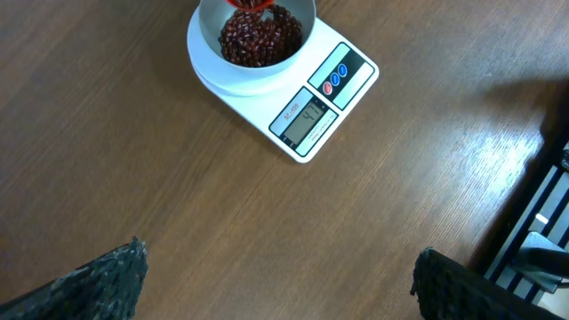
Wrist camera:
fingertips to the display at [311, 115] along approach axis: 10.3 inches
the scale at [297, 102] distance from fingertips: 10.5 inches
the display at [311, 115] horizontal side vs hand: right
